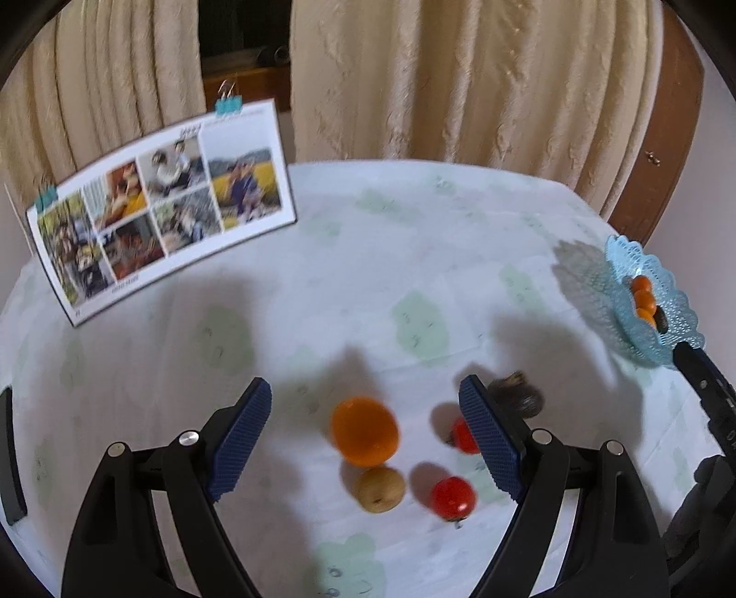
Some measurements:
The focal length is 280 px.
Along the camera's viewing axis, pixel (448,431) is 17 centimeters out.
The camera is separated from pixel (235,146) by 22 centimeters.
The straight-line distance between pixel (235,146) and pixel (334,453) is 27 centimeters.
The distance between the lens and pixel (531,256) is 29 centimeters.
Between pixel (251,242) and pixel (526,135), the one closer to the camera is pixel (251,242).
Measured in 3D, the distance from pixel (526,135) to pixel (366,329) is 82 centimeters.
Pixel (334,453) appears at a camera distance of 15 centimeters.
